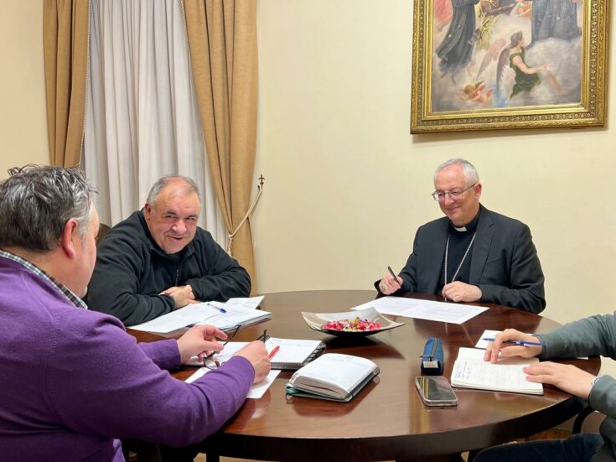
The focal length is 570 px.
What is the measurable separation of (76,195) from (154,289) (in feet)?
4.20

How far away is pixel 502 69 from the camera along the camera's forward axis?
294 cm

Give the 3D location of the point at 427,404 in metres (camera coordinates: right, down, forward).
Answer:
(0.25, 0.36, 1.18)

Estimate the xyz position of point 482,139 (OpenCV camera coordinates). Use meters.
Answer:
(0.95, -0.50, 3.06)

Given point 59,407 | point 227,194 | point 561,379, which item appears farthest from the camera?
point 227,194

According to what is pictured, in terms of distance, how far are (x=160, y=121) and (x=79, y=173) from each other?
281 centimetres

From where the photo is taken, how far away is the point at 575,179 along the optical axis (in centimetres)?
282

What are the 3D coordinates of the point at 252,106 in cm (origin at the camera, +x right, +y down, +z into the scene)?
(-35, -80, 371)

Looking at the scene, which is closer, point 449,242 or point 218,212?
point 449,242

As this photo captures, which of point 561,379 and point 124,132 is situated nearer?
point 561,379

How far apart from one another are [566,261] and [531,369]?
1.76 meters

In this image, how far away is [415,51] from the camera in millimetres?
3197

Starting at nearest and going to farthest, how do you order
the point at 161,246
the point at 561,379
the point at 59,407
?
the point at 59,407 → the point at 561,379 → the point at 161,246

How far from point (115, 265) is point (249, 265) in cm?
168

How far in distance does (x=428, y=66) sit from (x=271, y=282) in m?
1.72

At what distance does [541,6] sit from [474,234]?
4.03ft

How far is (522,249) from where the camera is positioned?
245 centimetres

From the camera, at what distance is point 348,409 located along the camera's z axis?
1.17 meters

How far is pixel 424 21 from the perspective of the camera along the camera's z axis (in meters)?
3.16

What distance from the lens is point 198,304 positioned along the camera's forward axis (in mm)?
2176

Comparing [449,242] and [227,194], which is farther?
[227,194]

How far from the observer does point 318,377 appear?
1.22 m

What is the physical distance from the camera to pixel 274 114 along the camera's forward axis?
379 cm
